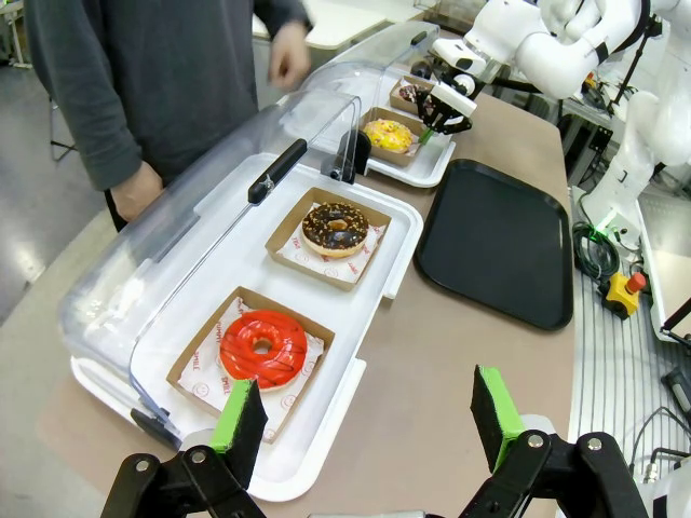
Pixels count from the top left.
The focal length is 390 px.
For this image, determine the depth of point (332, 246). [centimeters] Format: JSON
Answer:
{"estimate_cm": 53}
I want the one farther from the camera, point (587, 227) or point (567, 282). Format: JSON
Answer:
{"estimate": "point (587, 227)"}
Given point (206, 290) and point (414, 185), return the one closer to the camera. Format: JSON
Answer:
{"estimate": "point (206, 290)"}
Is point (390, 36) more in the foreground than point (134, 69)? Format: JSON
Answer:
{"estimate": false}
